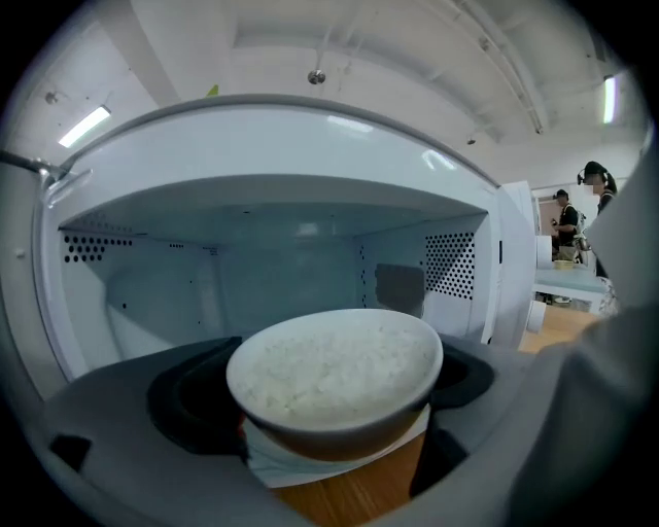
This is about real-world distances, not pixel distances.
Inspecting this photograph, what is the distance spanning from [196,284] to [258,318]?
0.452 ft

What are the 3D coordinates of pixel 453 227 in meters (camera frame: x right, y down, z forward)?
(0.123, -0.034, 0.129)

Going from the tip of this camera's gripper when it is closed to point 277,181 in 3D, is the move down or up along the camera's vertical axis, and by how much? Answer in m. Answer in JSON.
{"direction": "up", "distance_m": 0.083}

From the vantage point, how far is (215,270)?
24.4cm

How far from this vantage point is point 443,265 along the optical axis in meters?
0.146

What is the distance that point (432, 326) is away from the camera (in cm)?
16.1

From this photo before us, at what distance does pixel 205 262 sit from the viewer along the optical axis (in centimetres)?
22.0

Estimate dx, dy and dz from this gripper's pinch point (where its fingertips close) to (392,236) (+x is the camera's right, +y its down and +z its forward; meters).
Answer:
(0.087, -0.093, 0.112)

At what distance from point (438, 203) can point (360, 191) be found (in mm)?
56

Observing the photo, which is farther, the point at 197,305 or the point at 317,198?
the point at 197,305

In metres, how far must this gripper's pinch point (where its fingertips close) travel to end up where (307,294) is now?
0.220

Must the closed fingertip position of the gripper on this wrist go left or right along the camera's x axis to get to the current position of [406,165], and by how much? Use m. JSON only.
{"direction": "right", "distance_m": 0.028}

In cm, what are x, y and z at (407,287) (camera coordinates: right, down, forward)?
(10.9, 3.6, 20.4)

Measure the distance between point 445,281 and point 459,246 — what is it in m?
0.042

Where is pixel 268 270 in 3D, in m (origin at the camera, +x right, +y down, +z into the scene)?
(-0.121, 0.015, 0.291)

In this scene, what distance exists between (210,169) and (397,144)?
0.256 ft

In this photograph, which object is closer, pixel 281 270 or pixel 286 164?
pixel 286 164

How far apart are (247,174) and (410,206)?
9.4cm

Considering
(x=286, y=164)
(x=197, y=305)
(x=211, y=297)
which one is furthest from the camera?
(x=211, y=297)

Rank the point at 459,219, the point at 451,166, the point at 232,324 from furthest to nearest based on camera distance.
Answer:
the point at 232,324
the point at 459,219
the point at 451,166

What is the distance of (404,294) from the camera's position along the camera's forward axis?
211 millimetres

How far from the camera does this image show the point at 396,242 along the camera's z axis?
0.216 metres

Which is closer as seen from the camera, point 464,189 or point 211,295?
point 464,189

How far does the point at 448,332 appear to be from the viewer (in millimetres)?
140

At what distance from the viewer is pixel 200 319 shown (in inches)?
7.45

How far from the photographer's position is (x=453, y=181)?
0.243ft
